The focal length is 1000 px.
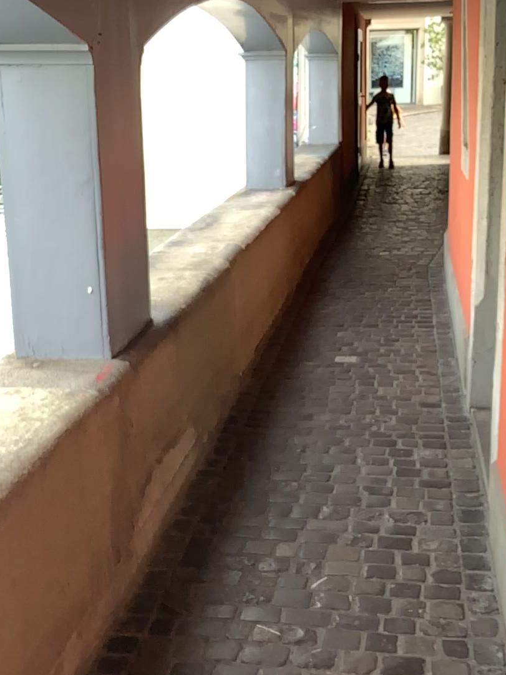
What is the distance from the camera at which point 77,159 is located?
282 cm

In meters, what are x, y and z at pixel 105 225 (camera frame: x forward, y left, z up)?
(2.94, 0.43, 0.33)

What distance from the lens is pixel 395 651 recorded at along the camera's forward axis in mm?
2535

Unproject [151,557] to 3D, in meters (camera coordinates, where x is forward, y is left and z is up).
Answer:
(3.07, 0.31, -0.68)

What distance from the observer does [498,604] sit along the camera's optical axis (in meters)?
2.65

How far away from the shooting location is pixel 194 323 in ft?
12.4

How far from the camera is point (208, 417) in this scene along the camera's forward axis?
395cm

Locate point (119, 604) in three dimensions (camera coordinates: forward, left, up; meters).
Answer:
(2.80, 0.38, -0.75)

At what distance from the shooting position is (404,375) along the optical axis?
469cm

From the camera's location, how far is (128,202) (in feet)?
10.1

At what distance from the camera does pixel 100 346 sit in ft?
9.71

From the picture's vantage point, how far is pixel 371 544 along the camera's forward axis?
10.2 ft
